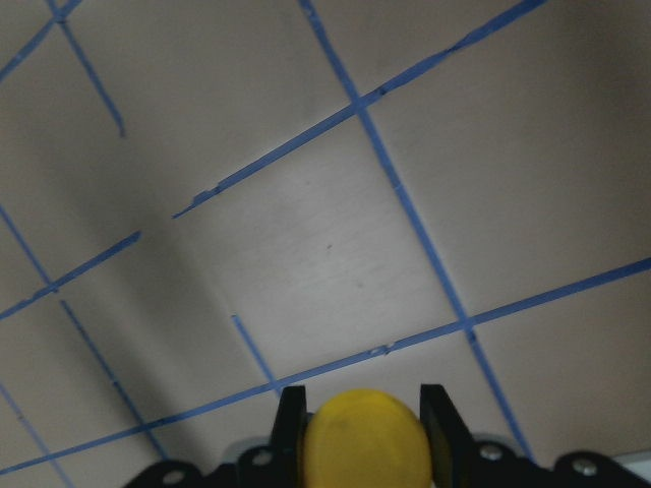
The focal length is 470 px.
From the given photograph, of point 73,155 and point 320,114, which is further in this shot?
point 73,155

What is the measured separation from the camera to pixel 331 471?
0.437 ft

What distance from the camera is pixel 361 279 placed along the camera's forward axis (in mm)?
500

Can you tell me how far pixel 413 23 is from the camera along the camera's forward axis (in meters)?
0.400

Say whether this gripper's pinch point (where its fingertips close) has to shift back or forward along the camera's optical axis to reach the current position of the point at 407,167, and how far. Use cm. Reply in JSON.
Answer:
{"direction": "forward", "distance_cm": 28.4}

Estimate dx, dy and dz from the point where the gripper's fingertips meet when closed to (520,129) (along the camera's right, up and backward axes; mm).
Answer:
(153, 156, -244)

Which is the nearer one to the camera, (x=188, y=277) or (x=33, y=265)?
(x=188, y=277)

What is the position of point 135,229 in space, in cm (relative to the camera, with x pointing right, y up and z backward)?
(-23.0, 1.8, -56.7)

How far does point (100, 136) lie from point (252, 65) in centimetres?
20.9

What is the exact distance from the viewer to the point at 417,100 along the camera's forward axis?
0.421 meters

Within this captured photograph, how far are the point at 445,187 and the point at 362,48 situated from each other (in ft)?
0.478

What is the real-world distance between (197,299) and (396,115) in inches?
12.69

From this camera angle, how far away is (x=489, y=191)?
430 mm

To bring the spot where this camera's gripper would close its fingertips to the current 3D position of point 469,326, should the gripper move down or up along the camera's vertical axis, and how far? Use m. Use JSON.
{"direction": "down", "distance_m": 0.027}

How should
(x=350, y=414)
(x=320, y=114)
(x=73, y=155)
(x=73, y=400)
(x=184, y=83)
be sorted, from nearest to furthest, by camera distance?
(x=350, y=414)
(x=320, y=114)
(x=184, y=83)
(x=73, y=155)
(x=73, y=400)

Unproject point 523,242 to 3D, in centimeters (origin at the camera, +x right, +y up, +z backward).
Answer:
(18.0, 0.1, -43.7)

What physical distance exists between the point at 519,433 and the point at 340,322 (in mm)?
225

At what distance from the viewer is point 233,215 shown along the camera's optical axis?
520mm

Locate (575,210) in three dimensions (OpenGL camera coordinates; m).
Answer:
(0.217, 0.029, -0.414)

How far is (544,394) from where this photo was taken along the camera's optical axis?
483 mm

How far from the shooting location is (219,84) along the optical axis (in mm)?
472

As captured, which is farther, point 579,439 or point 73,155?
point 73,155

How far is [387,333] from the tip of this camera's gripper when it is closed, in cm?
36.0

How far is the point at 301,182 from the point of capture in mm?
482

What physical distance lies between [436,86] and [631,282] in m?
0.245

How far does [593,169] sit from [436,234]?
0.143 metres

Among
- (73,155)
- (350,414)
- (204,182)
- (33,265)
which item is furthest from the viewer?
(33,265)
